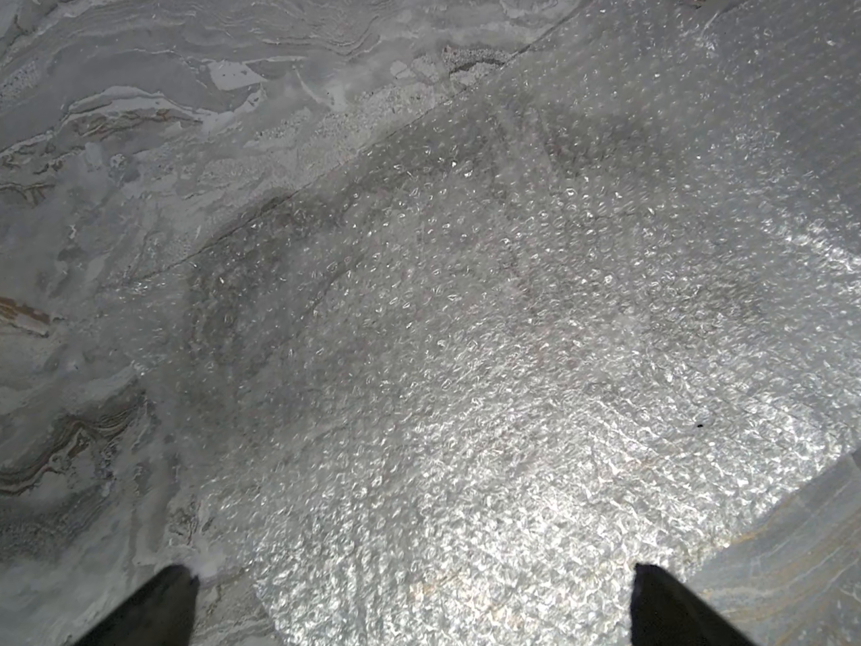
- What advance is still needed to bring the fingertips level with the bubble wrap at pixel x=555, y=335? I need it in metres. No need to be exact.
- around 0.19 m
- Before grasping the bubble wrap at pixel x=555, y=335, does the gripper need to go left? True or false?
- false
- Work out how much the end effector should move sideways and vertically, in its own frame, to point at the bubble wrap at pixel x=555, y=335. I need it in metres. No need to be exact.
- right by 0.08 m; down by 0.03 m
